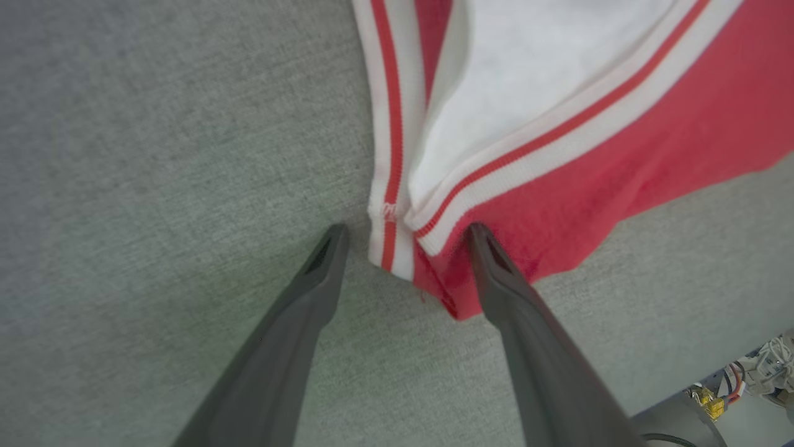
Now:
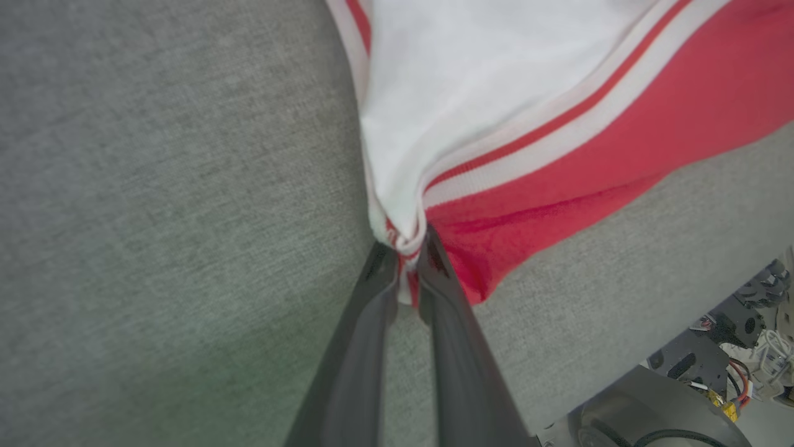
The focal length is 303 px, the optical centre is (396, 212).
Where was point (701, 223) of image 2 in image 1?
[716, 318]
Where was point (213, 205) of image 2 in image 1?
[363, 337]
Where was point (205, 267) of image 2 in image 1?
[353, 374]
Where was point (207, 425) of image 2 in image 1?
out of view
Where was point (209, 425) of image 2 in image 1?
out of view
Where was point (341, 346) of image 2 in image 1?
on the gripper
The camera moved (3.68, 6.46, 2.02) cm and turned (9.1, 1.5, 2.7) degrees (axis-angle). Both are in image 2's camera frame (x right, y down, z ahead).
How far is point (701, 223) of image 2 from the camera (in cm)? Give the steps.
In image 1: (716, 318)
Lens distortion: too large to triangulate
Estimated depth: about 11.9 cm
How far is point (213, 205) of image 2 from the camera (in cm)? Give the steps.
In image 1: (363, 337)
Lens distortion: small
Corrected for the turn = (363, 337) rotated by (-9.1, -1.5, -2.7) degrees = (359, 400)
Shift in y = 400 - 205 = 195 px
Pixels from centre = 400 - 212 = 188 px
Depth = (focal length * move down - pixels from centre * move ahead) / shift = (303 * 6.46 - 188 * 2.02) / 195 = (1957.38 - 379.76) / 195 = 1577.62 / 195 = 8.1 cm
